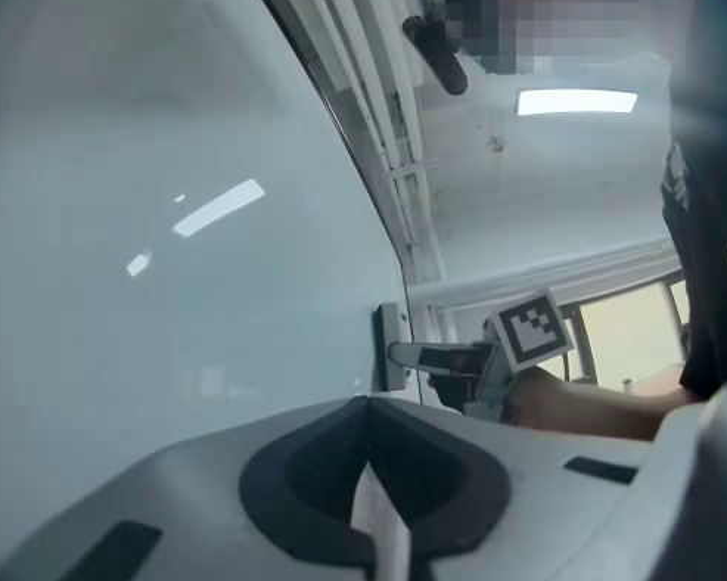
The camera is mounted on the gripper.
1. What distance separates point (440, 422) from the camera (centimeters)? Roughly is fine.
about 8 cm
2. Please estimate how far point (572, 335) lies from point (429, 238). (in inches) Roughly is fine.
about 84 in
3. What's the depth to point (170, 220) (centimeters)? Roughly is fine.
about 7 cm
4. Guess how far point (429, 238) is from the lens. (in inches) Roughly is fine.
about 85 in
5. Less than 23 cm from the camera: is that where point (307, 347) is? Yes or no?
yes
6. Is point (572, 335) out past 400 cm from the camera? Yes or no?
no
